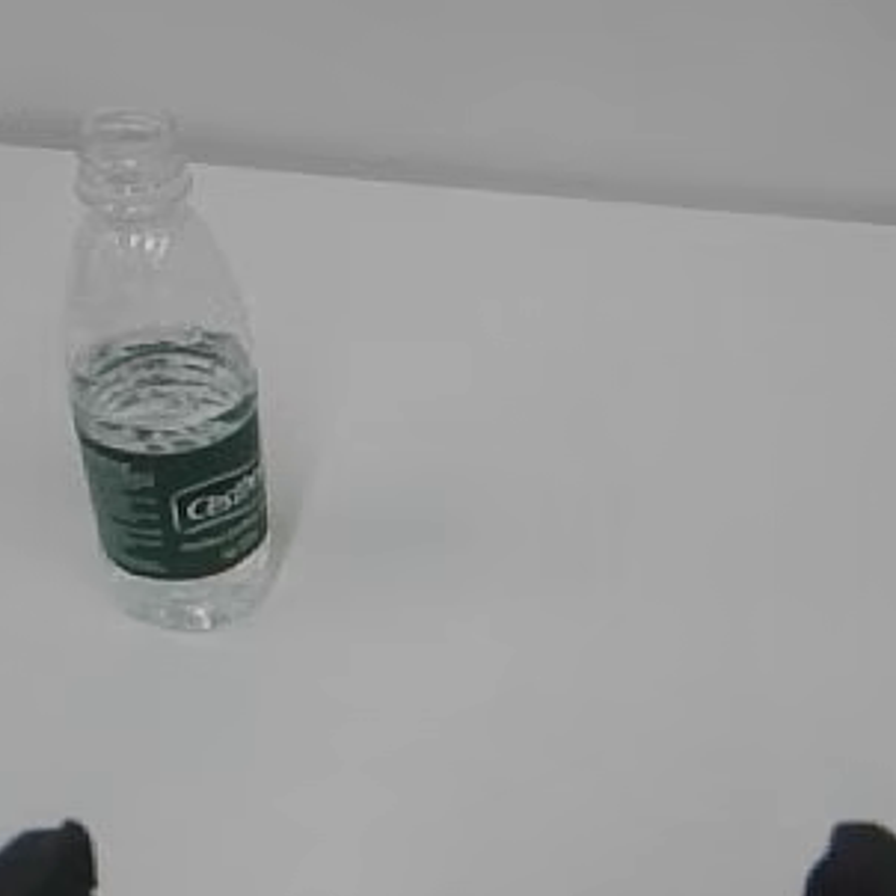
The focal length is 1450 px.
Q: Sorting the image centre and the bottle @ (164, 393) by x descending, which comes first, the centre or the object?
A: The centre
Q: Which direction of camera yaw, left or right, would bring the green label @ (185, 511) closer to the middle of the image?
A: Left
